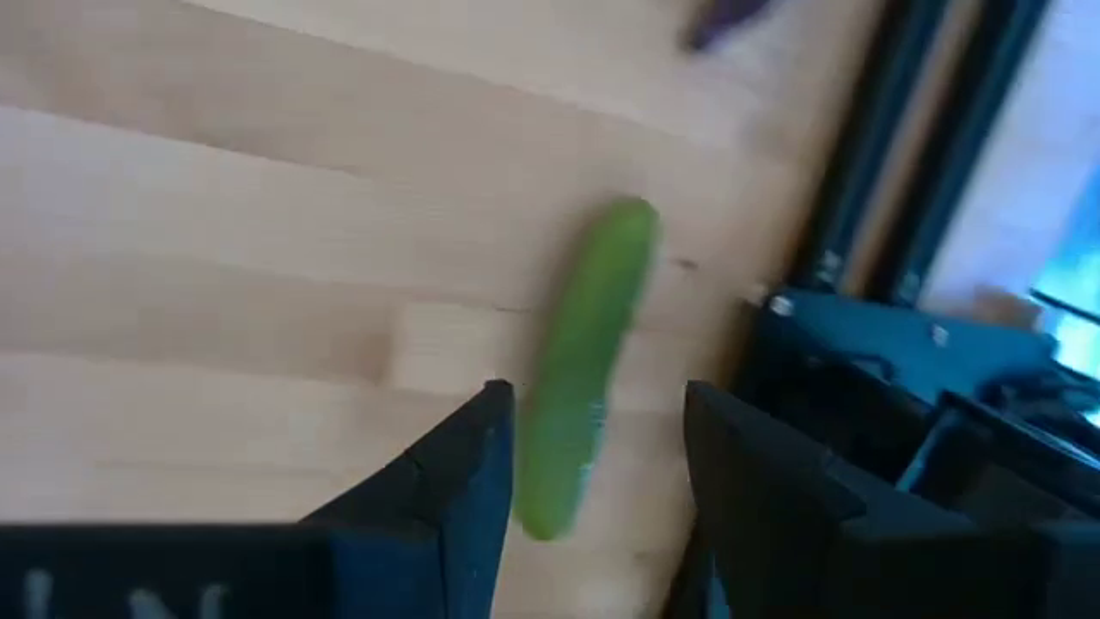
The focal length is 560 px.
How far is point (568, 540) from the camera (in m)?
0.32
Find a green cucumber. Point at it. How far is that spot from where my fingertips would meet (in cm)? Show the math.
Where the fingertips would meet: pixel (604, 403), depth ~ 10.9 cm
Green cucumber: pixel (568, 404), depth ~ 24.4 cm
Ahead = object depth - fingertip depth = 24.4 - 10.9 = 13.5 cm
Right of the fingertips ~ -0.3 cm
Down from the fingertips ~ 2.4 cm
Straight-line distance = sqrt(ahead**2 + right**2 + down**2) = sqrt(13.5**2 + (-0.3)**2 + 2.4**2) = 13.7 cm
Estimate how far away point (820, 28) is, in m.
0.25
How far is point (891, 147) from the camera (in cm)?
26.2
